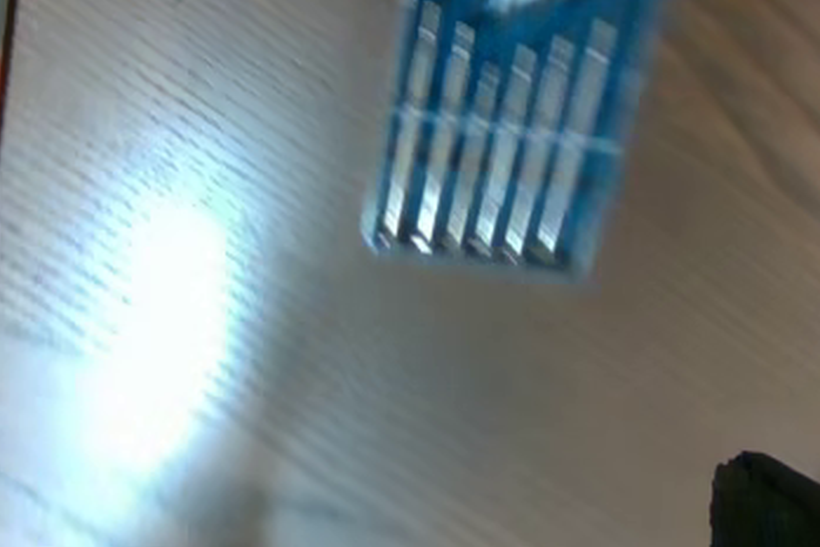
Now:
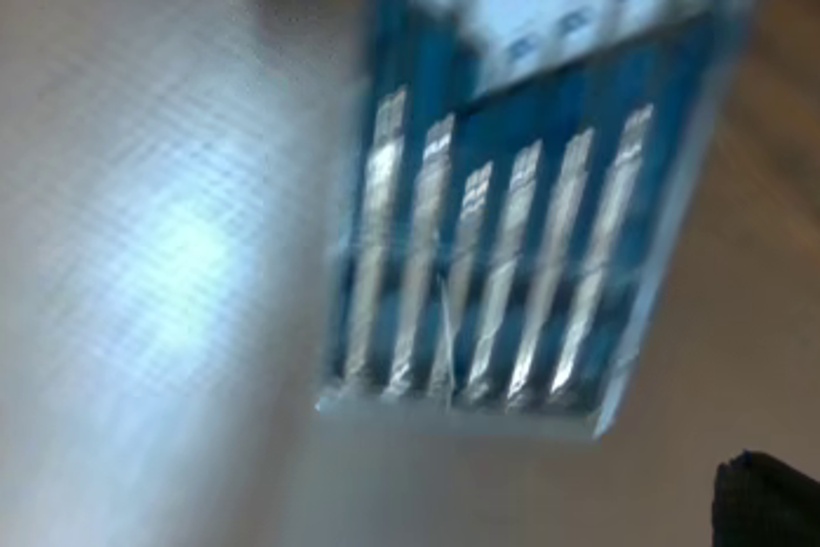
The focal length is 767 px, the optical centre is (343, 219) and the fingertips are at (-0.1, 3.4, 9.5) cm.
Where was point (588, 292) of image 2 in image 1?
[570, 167]
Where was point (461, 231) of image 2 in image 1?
[476, 114]
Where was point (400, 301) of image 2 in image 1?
[428, 170]
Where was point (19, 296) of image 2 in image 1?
[131, 169]
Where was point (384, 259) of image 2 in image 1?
[418, 134]
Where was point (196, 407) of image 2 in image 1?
[262, 270]
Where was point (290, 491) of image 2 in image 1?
[329, 343]
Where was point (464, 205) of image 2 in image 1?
[478, 94]
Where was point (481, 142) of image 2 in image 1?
[493, 47]
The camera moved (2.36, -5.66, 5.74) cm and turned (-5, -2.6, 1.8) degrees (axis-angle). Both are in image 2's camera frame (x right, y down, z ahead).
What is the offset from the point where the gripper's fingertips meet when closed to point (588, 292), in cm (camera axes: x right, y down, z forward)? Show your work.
Same point in image 1: (570, 167)
Lens distortion: small
Corrected for the turn = (570, 167) rotated by (5, 2.6, -1.8) degrees = (608, 90)
Parallax in y = 90 - 292 = -202 px
Pixels from centre = 90 - 219 = -129 px
Depth = (focal length * move down - pixels from centre * move ahead) / parallax = (767 * (-5.66) - (-129) * 5.74) / (-202) = (-4341.22 - (-740.46)) / (-202) = -3600.76 / (-202) = 17.8 cm
Right of the camera = (x - centre x) * depth / focal length = (588 - 343) * 17.8 / 767 = 5.7 cm
Down from the camera = (y - centre y) * depth / focal length = (292 - 219) * 17.8 / 767 = 1.7 cm
Offset = (right, down, depth) - fingertips = (5.7, 1.7, 17.8) - (-0.1, 3.4, 9.5) = (5.8, -1.7, 8.3) cm
Would the fingertips close on that exact spot? no
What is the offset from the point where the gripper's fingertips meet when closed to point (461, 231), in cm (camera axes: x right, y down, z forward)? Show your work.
Same point in image 1: (476, 114)
Lens distortion: small
Corrected for the turn = (476, 114) rotated by (5, 2.6, -1.8) degrees = (510, 39)
Parallax in y = 39 - 231 = -192 px
Pixels from centre = 39 - 219 = -180 px
Depth = (focal length * move down - pixels from centre * move ahead) / parallax = (767 * (-5.66) - (-180) * 5.74) / (-192) = (-4341.22 - (-1033.2)) / (-192) = -3308.02 / (-192) = 17.2 cm
Right of the camera = (x - centre x) * depth / focal length = (461 - 343) * 17.2 / 767 = 2.6 cm
Down from the camera = (y - centre y) * depth / focal length = (231 - 219) * 17.2 / 767 = 0.3 cm
Offset = (right, down, depth) - fingertips = (2.6, 0.3, 17.2) - (-0.1, 3.4, 9.5) = (2.7, -3.1, 7.7) cm
Would the fingertips close on that exact spot? no
